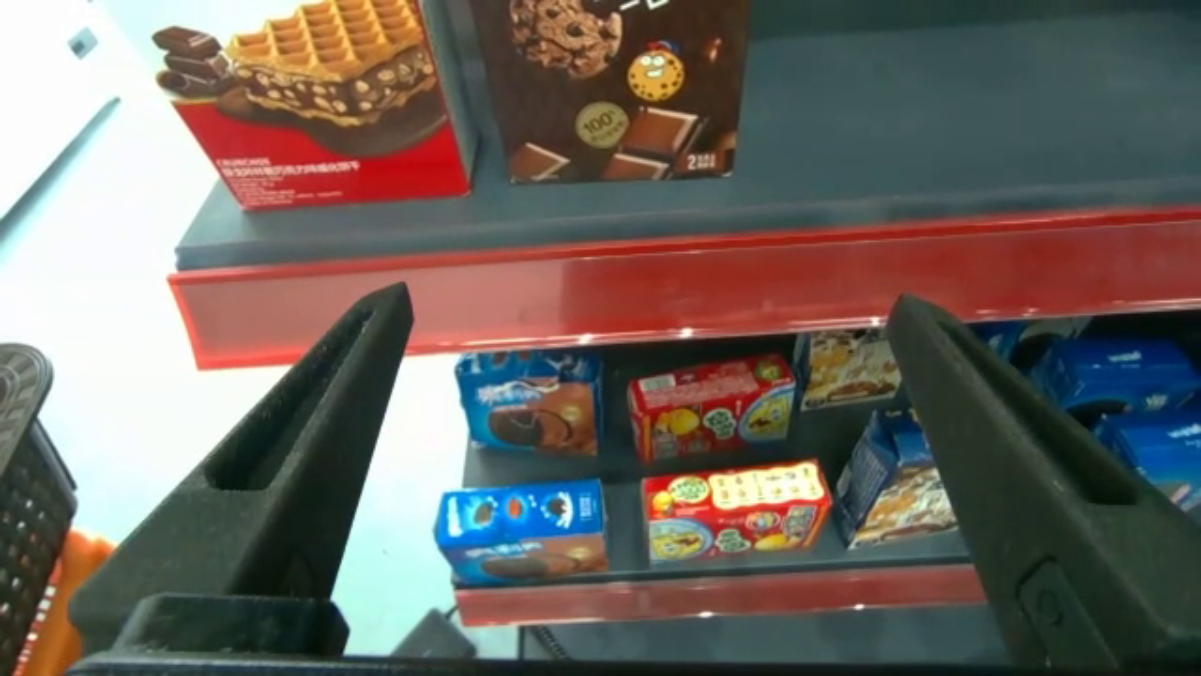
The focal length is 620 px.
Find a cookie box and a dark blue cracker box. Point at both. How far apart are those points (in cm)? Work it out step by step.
Cookie box: at (757, 507), depth ≈ 46.9 cm
Dark blue cracker box: at (518, 534), depth ≈ 46.0 cm
Gap in the image plane ≈ 18.2 cm
Depth gap = 46.9 − 46.0 = 0.9 cm
Total distance = √(gap in the image plane² + depth gap²) = √(18.2² + 0.9²) = 18.2 cm
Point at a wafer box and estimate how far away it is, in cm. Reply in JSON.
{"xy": [310, 87], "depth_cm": 20.1}
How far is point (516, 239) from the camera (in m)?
0.224
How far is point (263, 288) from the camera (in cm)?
22.4
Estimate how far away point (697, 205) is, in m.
0.223
